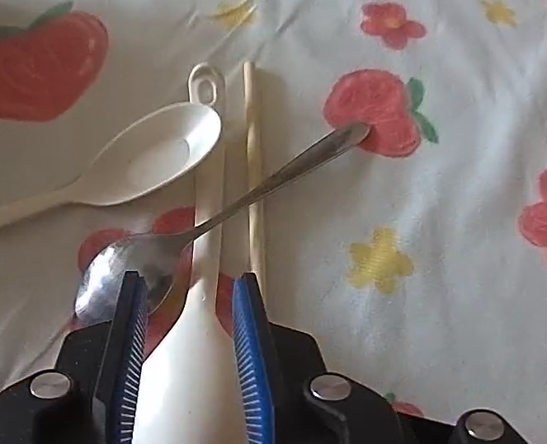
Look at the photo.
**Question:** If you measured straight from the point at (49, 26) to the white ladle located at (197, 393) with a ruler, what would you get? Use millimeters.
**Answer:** 203 millimeters

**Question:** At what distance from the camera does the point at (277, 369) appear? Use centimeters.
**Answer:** Close to 9.1 centimeters.

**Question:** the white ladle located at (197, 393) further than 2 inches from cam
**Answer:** Yes

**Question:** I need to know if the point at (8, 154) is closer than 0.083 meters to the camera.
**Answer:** No

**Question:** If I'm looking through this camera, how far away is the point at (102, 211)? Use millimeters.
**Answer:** Roughly 193 millimeters from the viewpoint.

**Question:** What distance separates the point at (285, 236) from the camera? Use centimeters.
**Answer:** Approximately 19.6 centimeters.

